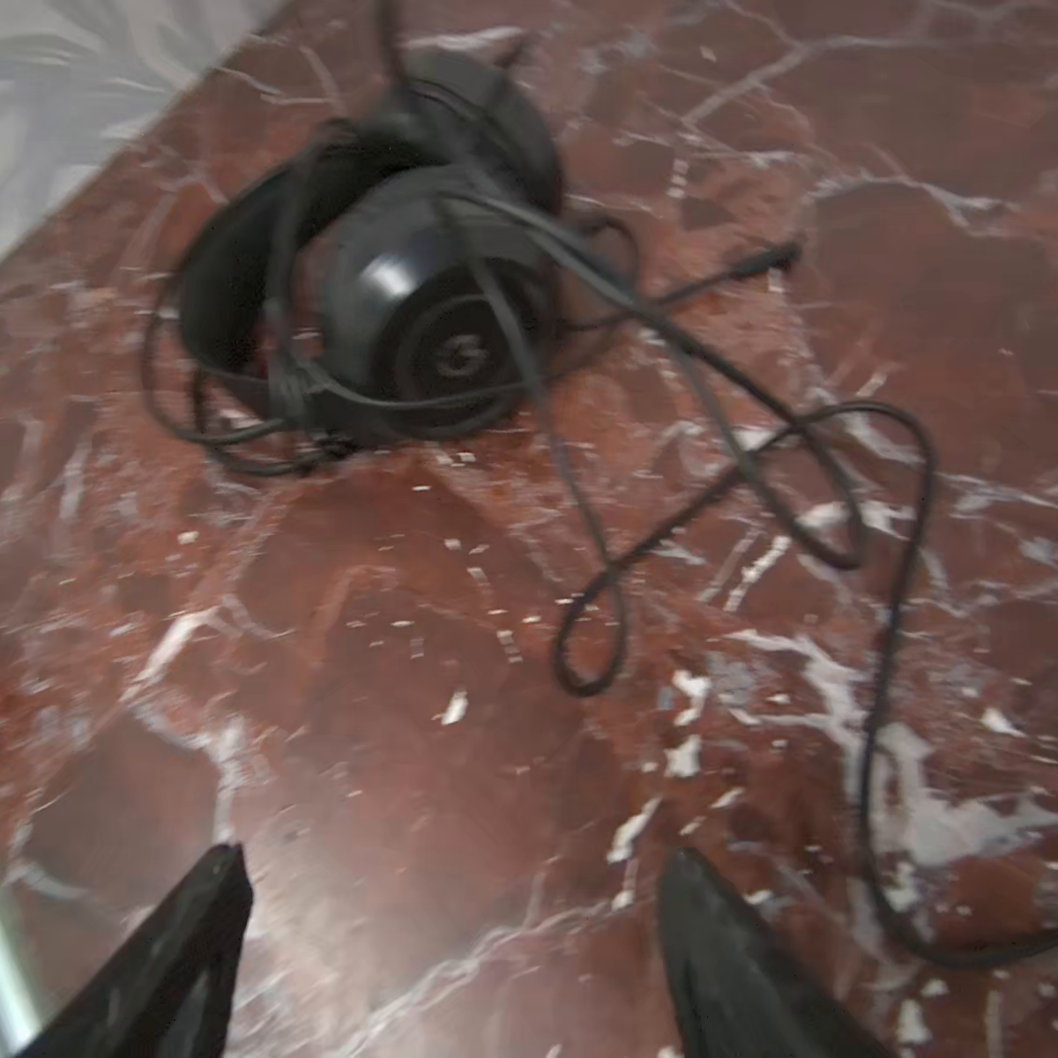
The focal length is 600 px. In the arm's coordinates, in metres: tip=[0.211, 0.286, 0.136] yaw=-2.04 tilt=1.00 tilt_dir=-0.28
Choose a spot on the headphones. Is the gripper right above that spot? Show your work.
Headphones: at (415, 372)
Where the gripper would land: (542, 878)
Gap right in the picture: about -0.028 m
Gap up in the picture: about 0.163 m
Picture right, in the arm's axes = (cos(yaw), sin(yaw)) = (cos(-2.04), sin(-2.04)) = (-0.452, -0.892)
Picture up, in the arm's axes = (-sin(yaw), cos(yaw)) = (0.892, -0.452)
Move = gap right * picture right + gap up * picture up = -0.028 * (-0.452, -0.892) + 0.163 * (0.892, -0.452) = (0.158, -0.049) m
Target = tip + move = (0.211, 0.286) + (0.158, -0.049) = (0.369, 0.237) m
Length of the move = sqrt(0.158^2 + (-0.049)^2) = 0.165 m
Lined up (within 0.02 m)? 0.165 >= 0.02, so no
